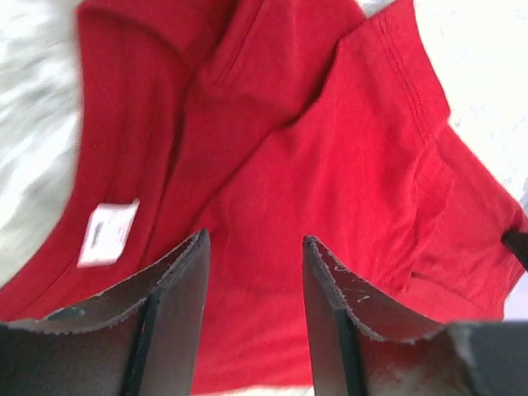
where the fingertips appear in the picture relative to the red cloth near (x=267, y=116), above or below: Below.
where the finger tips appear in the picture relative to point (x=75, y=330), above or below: Above.
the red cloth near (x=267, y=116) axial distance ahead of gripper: 0.072 meters.
